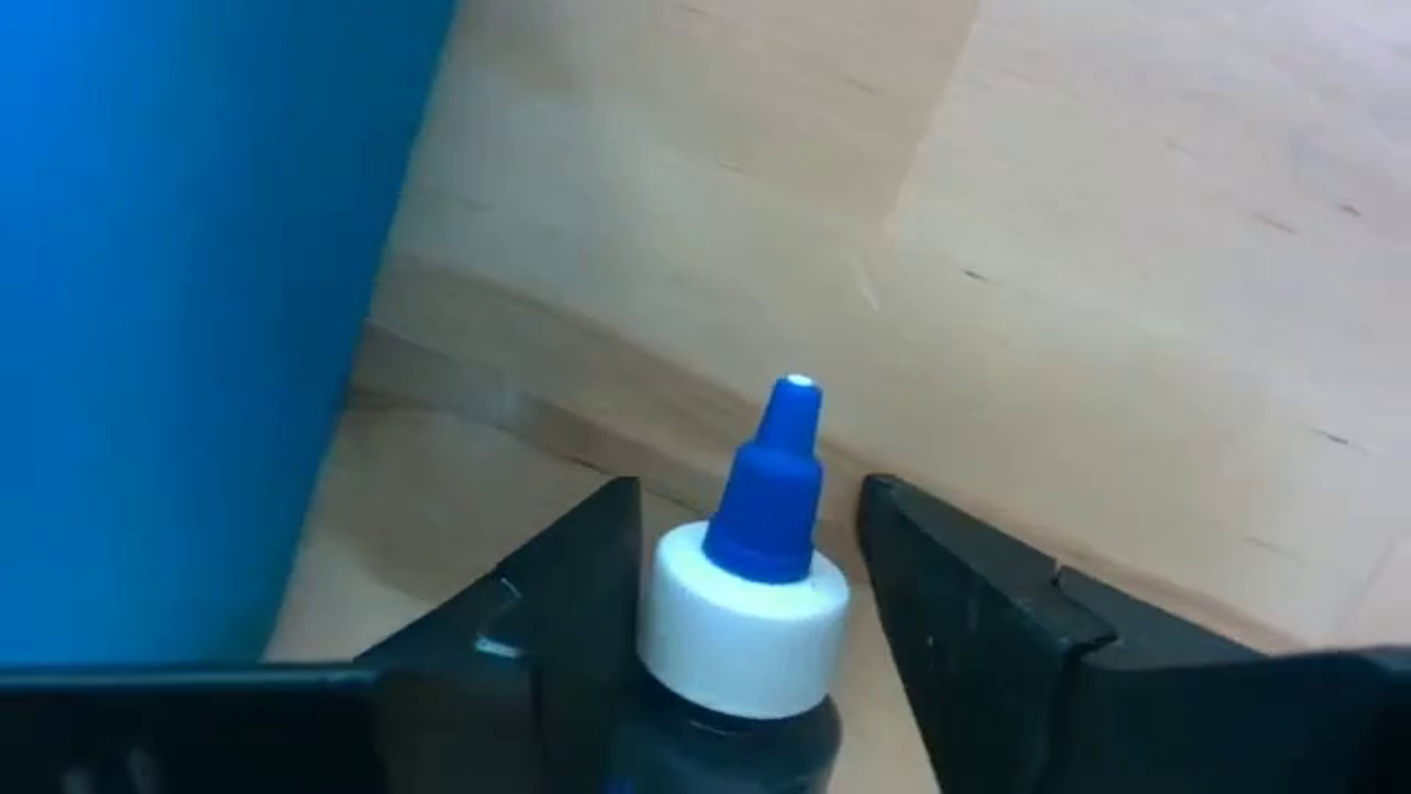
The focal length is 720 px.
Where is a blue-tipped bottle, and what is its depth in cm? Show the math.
Position in the image: (733, 728)
Opposite edges: (648, 580), (848, 592)
Apparent size = √((848 − 648)² + (592 − 580)²) = 200 px
Actual size ≈ 2.6 cm
Distance = focal length × actual size / apparent size = 720 × 2.6 / 200 = 9.4 cm
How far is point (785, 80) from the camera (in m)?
0.100
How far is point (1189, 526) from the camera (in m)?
0.101
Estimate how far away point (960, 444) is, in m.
0.105
